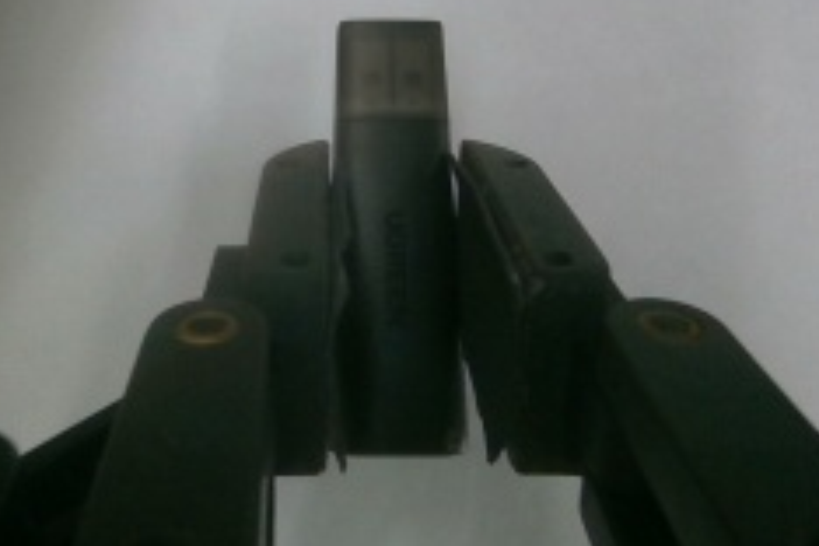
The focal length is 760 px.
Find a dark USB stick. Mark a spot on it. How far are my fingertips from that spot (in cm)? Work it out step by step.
Where the fingertips would meet: pixel (387, 211), depth ≈ 11.4 cm
Dark USB stick: pixel (390, 173), depth ≈ 9.3 cm
Forward = object depth − fingertip depth = 9.3 − 11.4 = -2.1 cm
Right of the fingertips ≈ -0.1 cm
Down from the fingertips ≈ -0.6 cm
Distance = √(forward² + right² + down²) = √((-2.1)² + (-0.1)² + (-0.6)²) = 2.2 cm
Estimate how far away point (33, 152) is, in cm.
14.8
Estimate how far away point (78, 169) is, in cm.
14.7
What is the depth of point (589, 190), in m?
0.152
